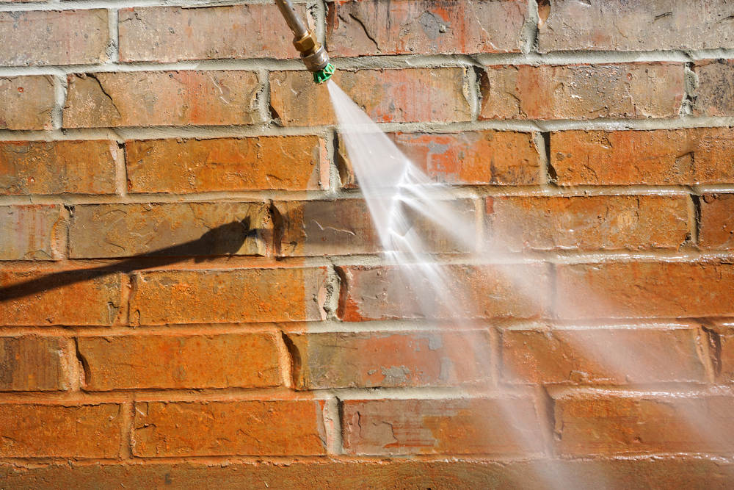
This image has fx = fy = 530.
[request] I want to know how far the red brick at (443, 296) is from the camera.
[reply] 510 mm
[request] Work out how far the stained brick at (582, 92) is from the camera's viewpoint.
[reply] 512 mm
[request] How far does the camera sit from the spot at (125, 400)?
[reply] 515 mm
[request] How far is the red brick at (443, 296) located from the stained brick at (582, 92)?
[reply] 239 mm
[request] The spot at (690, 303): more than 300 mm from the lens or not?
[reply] yes
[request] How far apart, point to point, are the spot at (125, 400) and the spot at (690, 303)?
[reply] 553 mm
